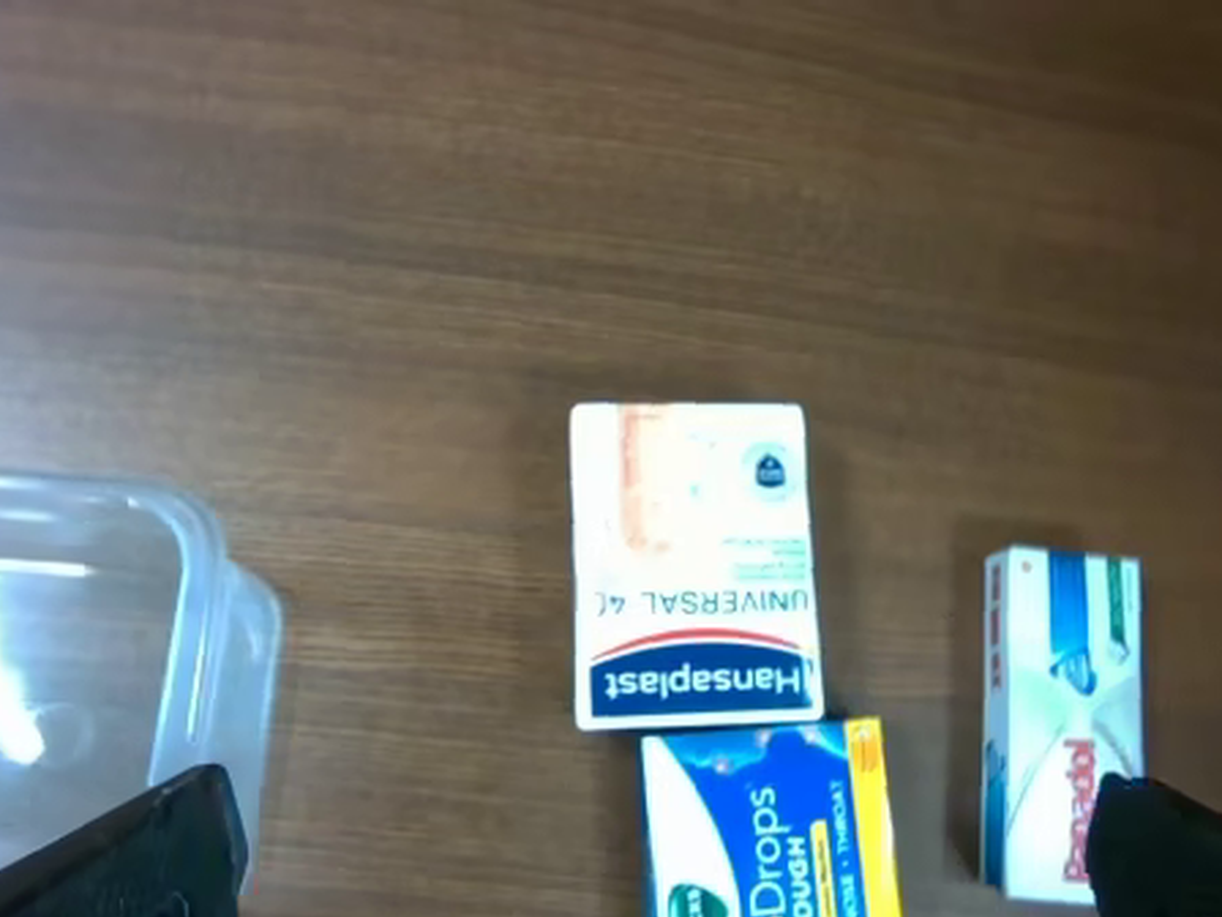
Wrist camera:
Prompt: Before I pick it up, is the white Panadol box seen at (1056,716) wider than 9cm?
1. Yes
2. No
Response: 2

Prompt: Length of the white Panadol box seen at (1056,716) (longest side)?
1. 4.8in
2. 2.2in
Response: 1

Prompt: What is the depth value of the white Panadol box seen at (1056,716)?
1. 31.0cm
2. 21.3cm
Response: 1

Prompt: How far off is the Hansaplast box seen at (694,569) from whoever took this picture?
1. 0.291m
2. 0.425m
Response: 1

